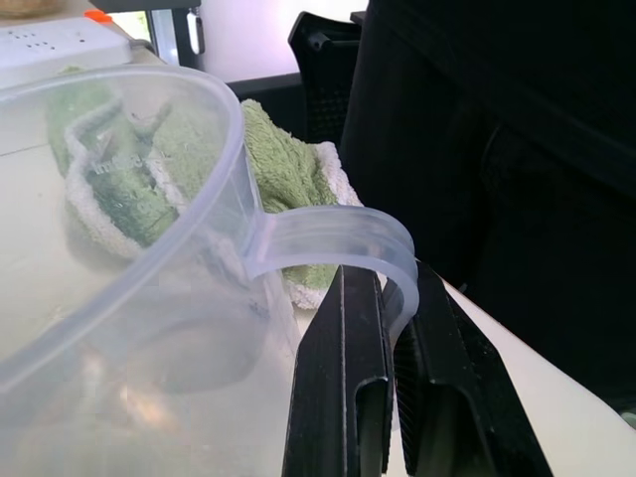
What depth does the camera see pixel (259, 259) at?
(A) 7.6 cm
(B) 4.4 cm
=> A
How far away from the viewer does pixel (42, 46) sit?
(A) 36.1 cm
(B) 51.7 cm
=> A
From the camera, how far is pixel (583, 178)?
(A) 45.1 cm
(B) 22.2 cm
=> B
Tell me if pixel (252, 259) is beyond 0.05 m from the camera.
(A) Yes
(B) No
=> A
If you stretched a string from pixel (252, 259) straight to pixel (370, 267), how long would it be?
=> 2.2 cm
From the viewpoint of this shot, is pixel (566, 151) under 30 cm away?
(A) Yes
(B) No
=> A
